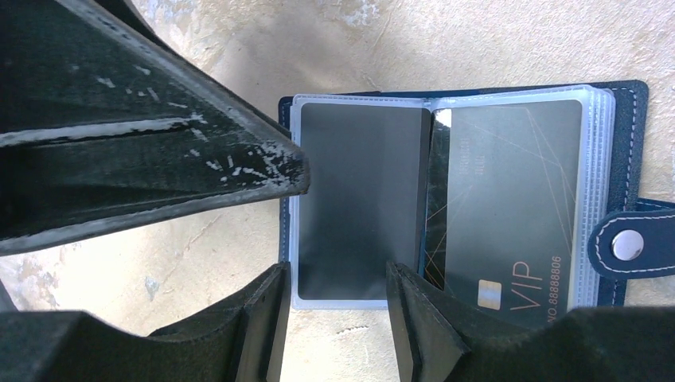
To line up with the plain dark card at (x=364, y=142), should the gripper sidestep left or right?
right

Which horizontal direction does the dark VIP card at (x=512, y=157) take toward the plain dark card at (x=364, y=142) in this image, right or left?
left

